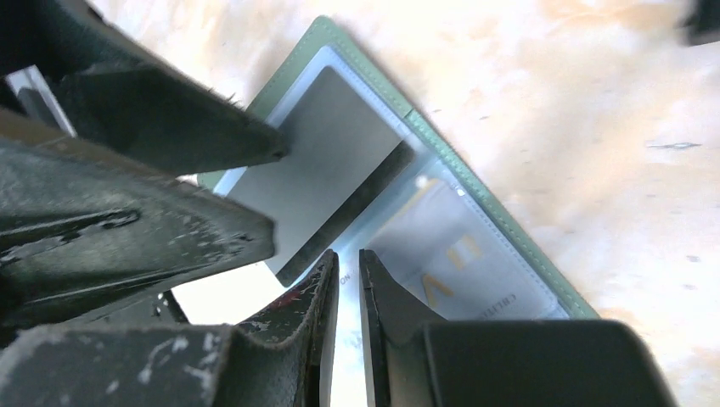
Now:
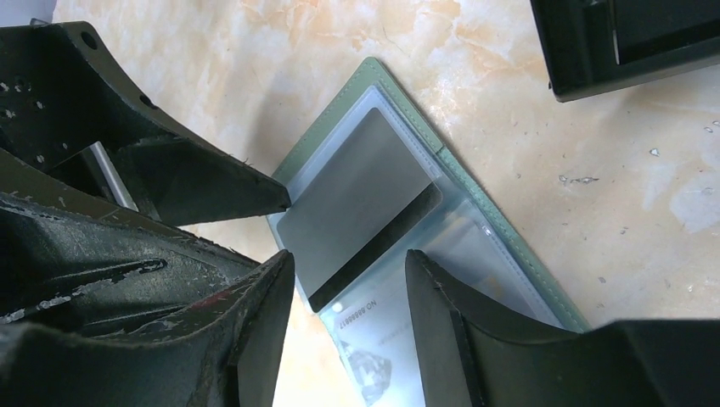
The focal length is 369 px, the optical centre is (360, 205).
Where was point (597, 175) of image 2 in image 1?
[695, 140]
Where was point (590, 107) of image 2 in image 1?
[693, 61]
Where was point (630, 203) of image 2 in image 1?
out of view
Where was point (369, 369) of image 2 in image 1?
hidden
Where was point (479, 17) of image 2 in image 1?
out of view
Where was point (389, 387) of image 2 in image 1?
hidden
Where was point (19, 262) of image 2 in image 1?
out of view
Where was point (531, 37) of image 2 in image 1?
out of view
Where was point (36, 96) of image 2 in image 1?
out of view
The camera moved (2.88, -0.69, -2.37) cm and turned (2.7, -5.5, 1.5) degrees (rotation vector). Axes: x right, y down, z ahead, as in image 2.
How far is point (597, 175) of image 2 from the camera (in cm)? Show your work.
In image 1: (695, 140)
Lens distortion: small
Without the rotation = (695, 140) rotated by (-2.7, 5.5, -1.5) degrees = (761, 142)
Shift in x = 761 - 597 = 164 px
Pixels from centre = 761 - 360 = 401 px
Depth = (focal length × move right - pixels from centre × move ahead) / shift = (369 × 2.88 - 401 × (-2.37)) / 164 = (1062.72 - (-950.37)) / 164 = 2013.09 / 164 = 12.3 cm
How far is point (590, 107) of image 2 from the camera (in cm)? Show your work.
In image 1: (693, 61)
Lens distortion: small
Without the rotation = (693, 61) rotated by (-2.7, 5.5, -1.5) degrees = (752, 58)
Shift in x = 752 - 590 = 162 px
Pixels from centre = 752 - 360 = 392 px
Depth = (focal length × move right - pixels from centre × move ahead) / shift = (369 × 2.88 - 392 × (-2.37)) / 162 = (1062.72 - (-929.04)) / 162 = 1991.76 / 162 = 12.3 cm
